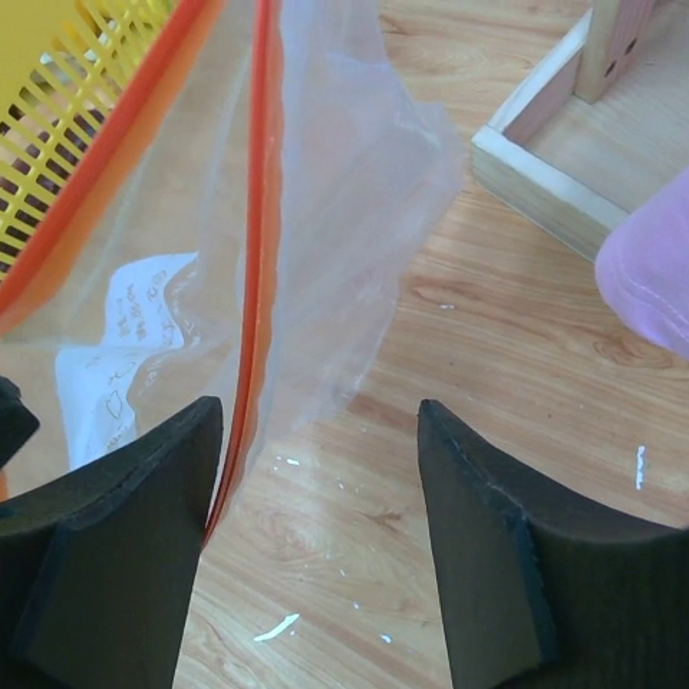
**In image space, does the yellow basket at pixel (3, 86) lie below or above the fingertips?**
above

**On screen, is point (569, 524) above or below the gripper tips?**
below

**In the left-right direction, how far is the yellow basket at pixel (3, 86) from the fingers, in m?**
left by 0.225 m

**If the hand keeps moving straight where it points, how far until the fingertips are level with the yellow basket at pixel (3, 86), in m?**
0.295 m

